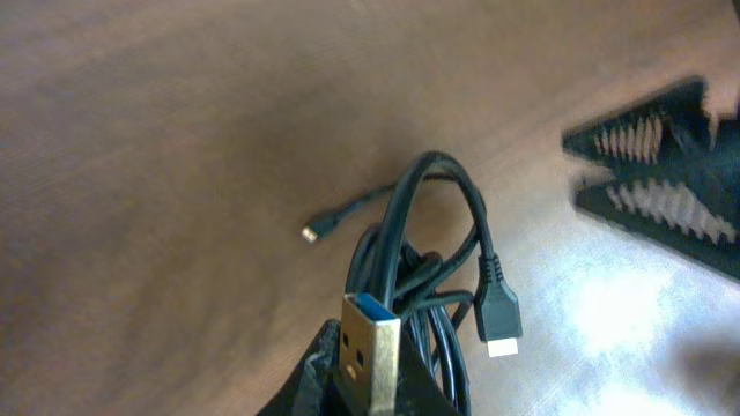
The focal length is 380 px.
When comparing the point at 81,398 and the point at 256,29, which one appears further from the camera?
the point at 256,29

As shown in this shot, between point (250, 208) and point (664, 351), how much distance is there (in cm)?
38.7

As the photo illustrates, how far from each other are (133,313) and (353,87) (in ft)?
0.84

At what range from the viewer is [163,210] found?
0.934ft

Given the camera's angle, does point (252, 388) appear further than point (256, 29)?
No

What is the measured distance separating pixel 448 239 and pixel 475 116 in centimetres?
13.3

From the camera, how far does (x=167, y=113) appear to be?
0.31m

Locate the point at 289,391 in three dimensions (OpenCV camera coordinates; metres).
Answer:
(-0.014, 0.030, 0.062)

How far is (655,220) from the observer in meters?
0.16

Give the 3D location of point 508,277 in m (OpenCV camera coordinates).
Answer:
(0.119, 0.060, 0.327)

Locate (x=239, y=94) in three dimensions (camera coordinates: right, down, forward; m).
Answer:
(-0.114, -0.100, 0.326)

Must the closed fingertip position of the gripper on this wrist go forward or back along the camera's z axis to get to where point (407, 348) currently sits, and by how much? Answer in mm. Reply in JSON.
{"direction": "back", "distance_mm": 19}

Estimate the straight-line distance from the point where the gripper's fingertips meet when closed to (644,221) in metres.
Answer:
0.14

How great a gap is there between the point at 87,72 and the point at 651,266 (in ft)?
1.76

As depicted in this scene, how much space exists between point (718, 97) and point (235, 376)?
61.2cm

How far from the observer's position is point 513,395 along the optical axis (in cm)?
29.8

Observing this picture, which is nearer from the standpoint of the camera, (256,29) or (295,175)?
(295,175)

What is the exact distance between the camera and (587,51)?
433mm

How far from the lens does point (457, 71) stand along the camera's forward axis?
0.38 metres

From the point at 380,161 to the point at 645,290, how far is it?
279 mm

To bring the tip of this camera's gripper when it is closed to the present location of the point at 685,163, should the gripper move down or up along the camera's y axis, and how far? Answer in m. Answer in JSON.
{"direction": "up", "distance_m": 0.052}

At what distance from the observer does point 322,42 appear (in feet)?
1.18

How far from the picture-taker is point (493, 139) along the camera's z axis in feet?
1.21

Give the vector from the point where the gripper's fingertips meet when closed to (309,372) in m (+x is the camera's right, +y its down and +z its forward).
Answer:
(-0.010, -0.004, -0.027)

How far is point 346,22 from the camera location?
0.37 m
